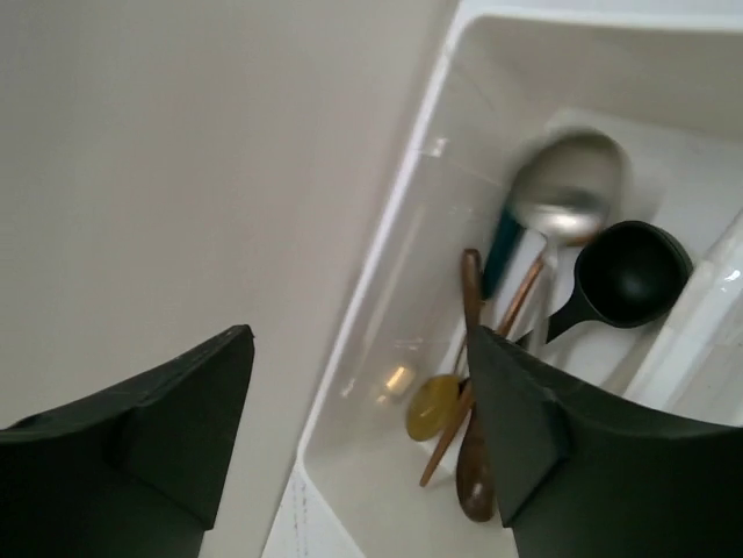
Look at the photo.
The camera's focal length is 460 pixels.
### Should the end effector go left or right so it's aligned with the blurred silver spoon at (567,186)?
right

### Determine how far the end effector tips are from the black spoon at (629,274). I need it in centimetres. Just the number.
14.1

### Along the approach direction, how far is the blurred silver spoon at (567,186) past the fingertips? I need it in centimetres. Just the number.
10.0

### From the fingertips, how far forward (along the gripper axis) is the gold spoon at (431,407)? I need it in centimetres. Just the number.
3.8

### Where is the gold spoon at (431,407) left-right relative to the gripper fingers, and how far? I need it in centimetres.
4.1 right

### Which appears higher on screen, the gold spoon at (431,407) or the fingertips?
the fingertips

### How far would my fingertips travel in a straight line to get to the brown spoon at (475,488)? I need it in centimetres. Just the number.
17.0

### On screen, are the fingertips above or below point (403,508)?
above

